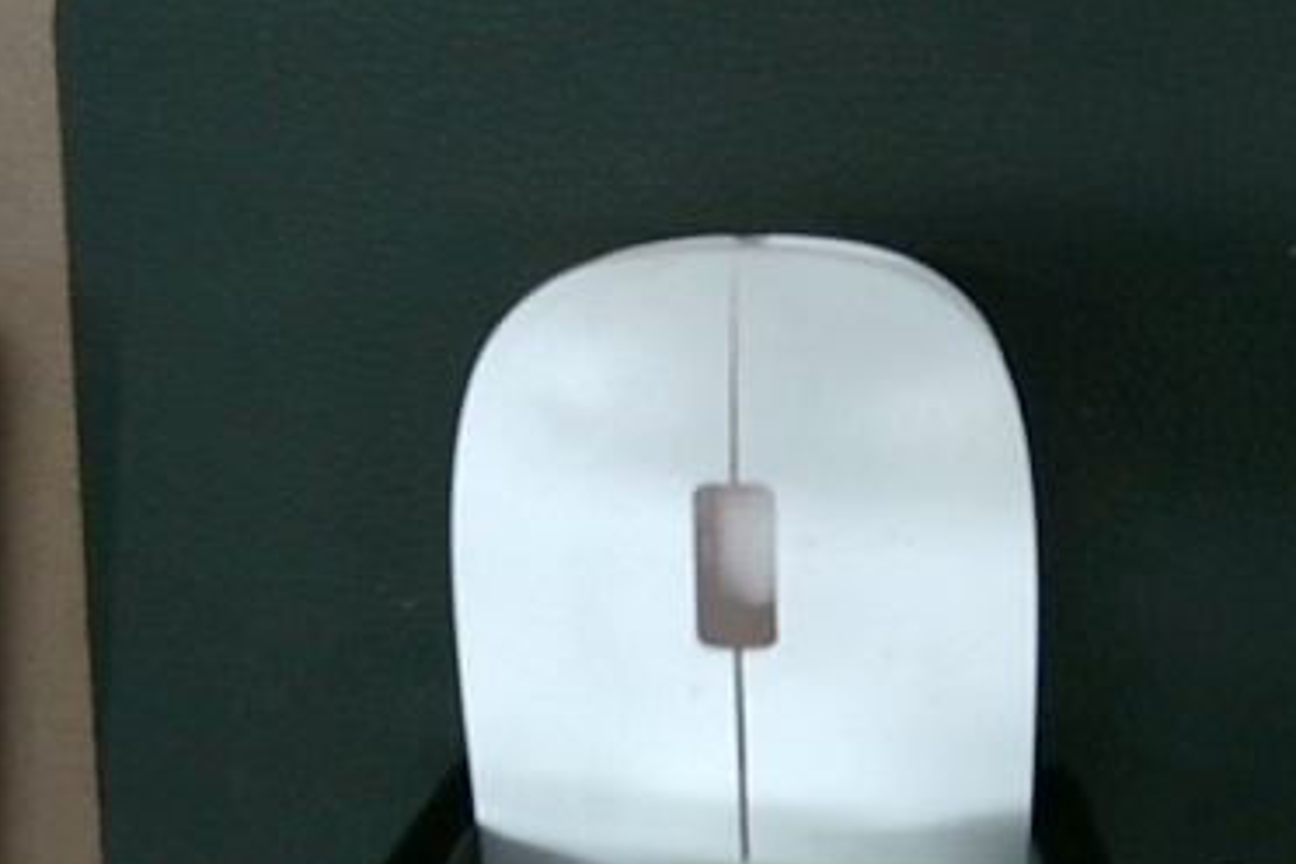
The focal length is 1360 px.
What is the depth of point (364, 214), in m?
0.16
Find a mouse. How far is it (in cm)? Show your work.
Location: (747, 510)
Endpoints: (465, 710), (1032, 710)
Span in the image = 1032 - 465 = 567 px
Actual span ≈ 5.4 cm
Depth = focal length × actual span / span in the image = 1360 × 5.4 / 567 = 13.0 cm
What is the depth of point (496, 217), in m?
0.16
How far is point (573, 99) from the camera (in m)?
0.15
